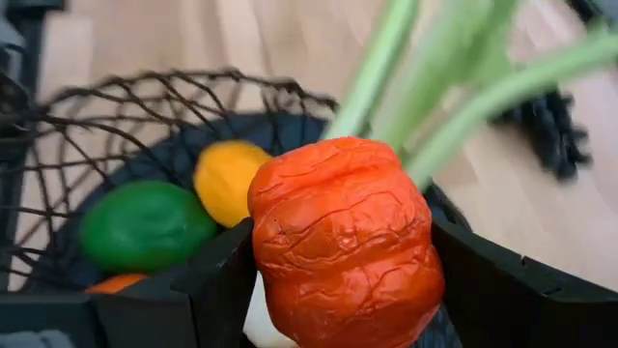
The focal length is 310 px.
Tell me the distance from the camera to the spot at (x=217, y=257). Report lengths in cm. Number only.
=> 7.3
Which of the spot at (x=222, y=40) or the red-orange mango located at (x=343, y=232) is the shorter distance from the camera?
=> red-orange mango located at (x=343, y=232)
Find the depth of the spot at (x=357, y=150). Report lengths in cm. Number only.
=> 9.9
